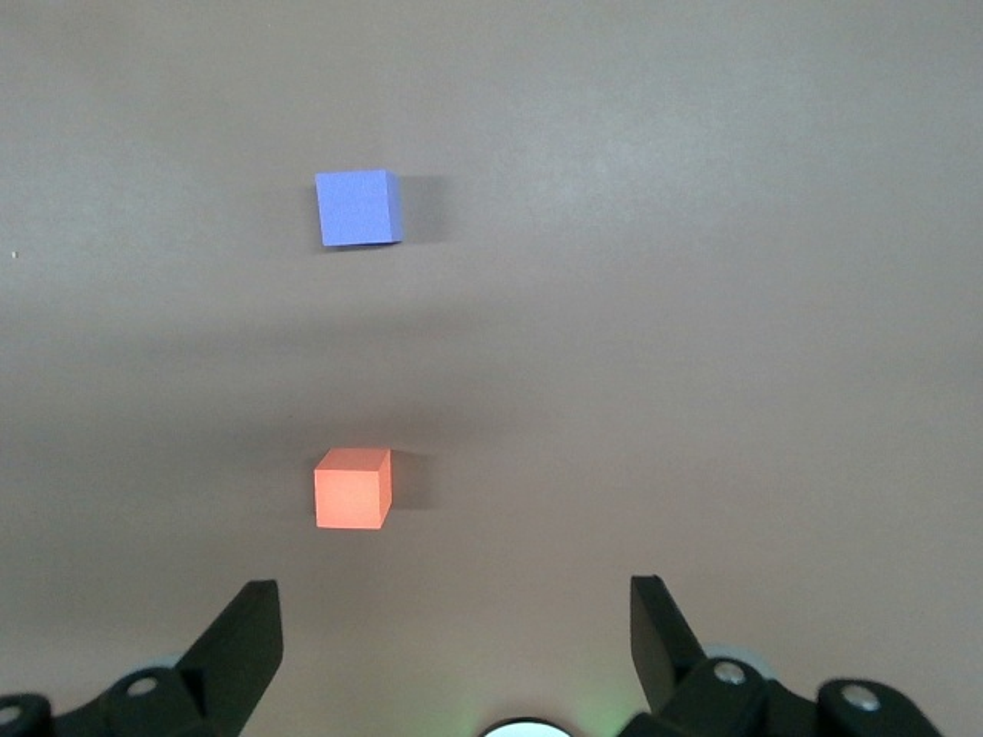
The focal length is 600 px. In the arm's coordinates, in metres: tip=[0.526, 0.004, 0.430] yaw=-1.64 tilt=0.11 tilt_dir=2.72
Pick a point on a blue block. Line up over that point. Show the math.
Blue block: pixel (357, 200)
Going straight down, the gripper lands at: (496, 335)
Gap right in the picture ≈ -0.114 m
Gap up in the picture ≈ 0.125 m
Picture right, in the arm's axes = (cos(yaw), sin(yaw)) = (cos(-1.64), sin(-1.64)) = (-0.069, -0.998)
Picture up, in the arm's axes = (-sin(yaw), cos(yaw)) = (0.998, -0.069)
Move = gap right × picture right + gap up × picture up = -0.114 × (-0.069, -0.998) + 0.125 × (0.998, -0.069) = (0.133, 0.105) m
New position = tip + move = (0.526, 0.004) + (0.133, 0.105) = (0.659, 0.109) m
Distance to move = √(0.133² + 0.105²) = 0.169 m
Lined up to begin with (within 0.02 m)? 0.169 ≥ 0.02, so no
